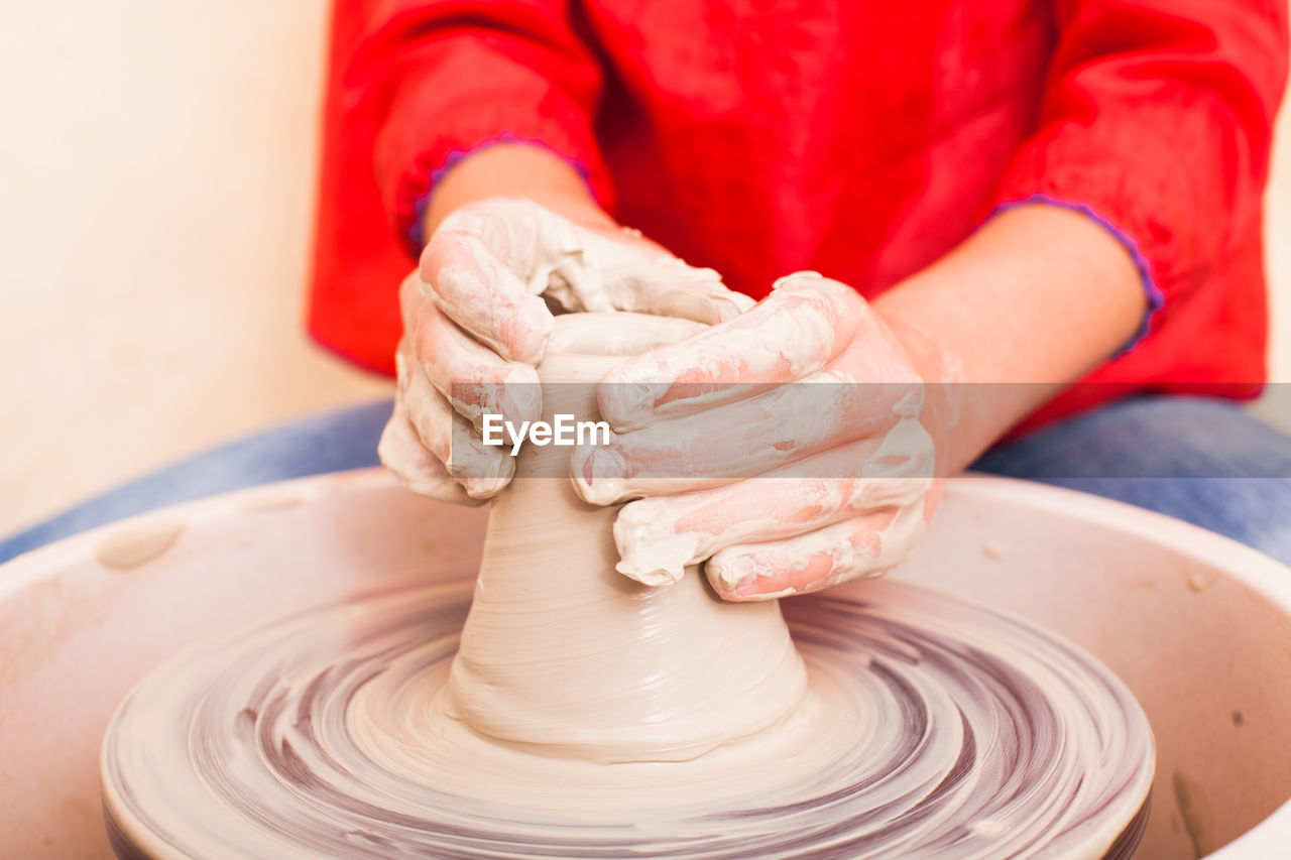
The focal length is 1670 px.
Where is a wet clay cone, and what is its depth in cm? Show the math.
Position in the image: (603, 620)
Edges: (561, 318), (650, 759)
Size in the image = √((650 - 561)² + (759 - 318)²) = 450 px
Real size ≈ 13.5 cm
Depth = focal length · real size / size in the image = 1670 · 13.5 / 450 = 50.1 cm
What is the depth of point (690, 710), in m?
0.50
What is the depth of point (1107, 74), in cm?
68.9
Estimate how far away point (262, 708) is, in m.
0.55
